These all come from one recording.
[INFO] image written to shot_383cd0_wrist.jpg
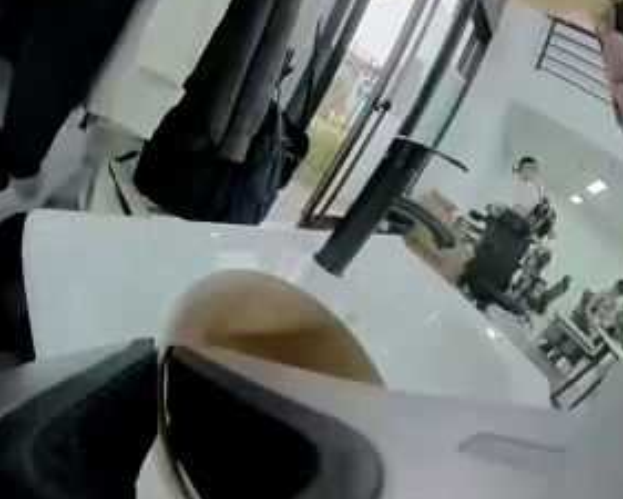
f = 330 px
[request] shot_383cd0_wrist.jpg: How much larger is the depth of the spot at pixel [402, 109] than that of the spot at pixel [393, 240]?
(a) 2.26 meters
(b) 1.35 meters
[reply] (a) 2.26 meters
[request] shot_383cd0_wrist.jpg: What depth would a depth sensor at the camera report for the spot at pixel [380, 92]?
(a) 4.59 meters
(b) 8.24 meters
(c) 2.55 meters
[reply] (c) 2.55 meters
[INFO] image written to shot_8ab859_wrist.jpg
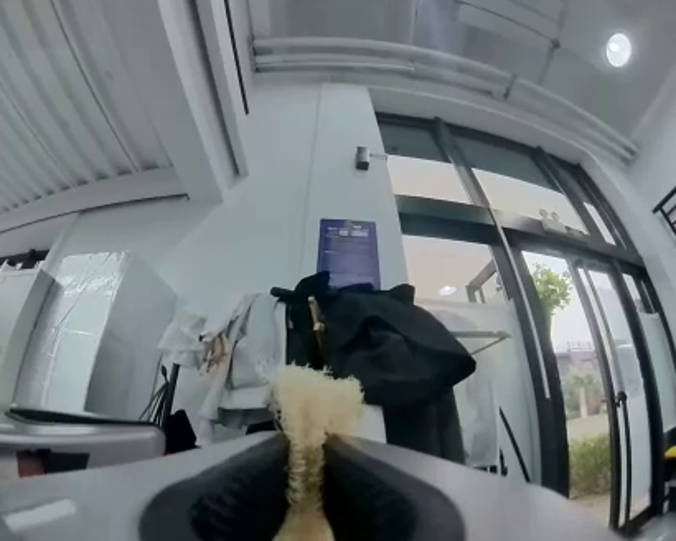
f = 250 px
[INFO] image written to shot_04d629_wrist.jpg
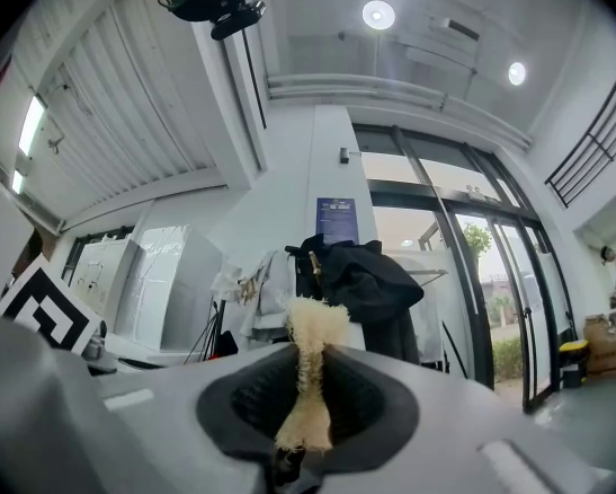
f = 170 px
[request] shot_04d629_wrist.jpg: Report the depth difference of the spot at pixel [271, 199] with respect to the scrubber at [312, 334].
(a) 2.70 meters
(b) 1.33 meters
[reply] (b) 1.33 meters
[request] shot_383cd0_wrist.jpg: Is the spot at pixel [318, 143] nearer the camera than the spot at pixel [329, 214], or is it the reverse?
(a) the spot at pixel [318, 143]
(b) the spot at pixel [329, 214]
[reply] (a) the spot at pixel [318, 143]
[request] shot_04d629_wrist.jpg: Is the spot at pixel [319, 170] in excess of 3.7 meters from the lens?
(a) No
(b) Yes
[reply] (a) No
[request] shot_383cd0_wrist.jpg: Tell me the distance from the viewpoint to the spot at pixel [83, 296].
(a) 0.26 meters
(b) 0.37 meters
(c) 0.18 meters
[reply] (c) 0.18 meters
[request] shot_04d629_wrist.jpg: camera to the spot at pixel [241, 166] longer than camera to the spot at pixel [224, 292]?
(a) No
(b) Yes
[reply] (b) Yes
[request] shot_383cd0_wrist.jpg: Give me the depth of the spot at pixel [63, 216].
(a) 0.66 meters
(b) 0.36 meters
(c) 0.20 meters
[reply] (c) 0.20 meters
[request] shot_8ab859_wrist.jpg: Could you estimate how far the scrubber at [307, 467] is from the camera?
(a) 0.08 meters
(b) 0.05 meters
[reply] (a) 0.08 meters
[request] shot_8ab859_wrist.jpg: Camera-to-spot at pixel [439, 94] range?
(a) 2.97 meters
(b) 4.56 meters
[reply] (a) 2.97 meters
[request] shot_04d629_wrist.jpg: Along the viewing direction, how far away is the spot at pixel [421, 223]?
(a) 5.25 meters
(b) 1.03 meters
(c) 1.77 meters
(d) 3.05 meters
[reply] (c) 1.77 meters
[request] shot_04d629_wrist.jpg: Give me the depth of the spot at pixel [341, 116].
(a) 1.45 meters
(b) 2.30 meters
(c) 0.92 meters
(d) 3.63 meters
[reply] (b) 2.30 meters
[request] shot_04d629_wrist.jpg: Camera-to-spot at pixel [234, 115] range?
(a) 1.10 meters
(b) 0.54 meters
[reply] (a) 1.10 meters
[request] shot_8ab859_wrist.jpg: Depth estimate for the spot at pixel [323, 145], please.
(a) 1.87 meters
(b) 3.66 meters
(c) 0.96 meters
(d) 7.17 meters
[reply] (a) 1.87 meters
